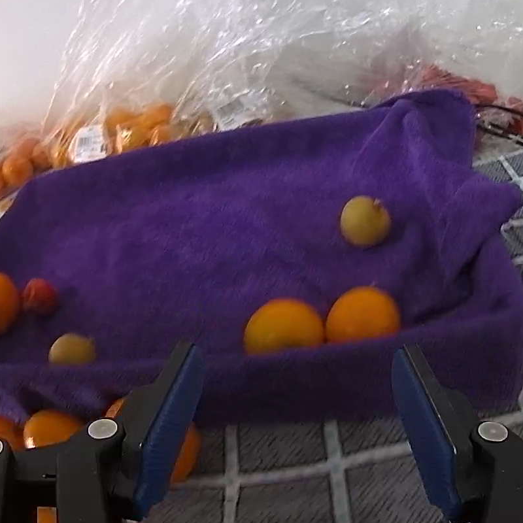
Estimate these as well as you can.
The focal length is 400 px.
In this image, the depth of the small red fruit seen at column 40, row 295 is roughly 21 cm.
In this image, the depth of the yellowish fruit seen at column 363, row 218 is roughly 22 cm.
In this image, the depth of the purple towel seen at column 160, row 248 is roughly 25 cm.
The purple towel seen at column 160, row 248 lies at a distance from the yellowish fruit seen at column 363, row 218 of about 13 cm.
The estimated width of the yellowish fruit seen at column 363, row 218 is 3 cm.
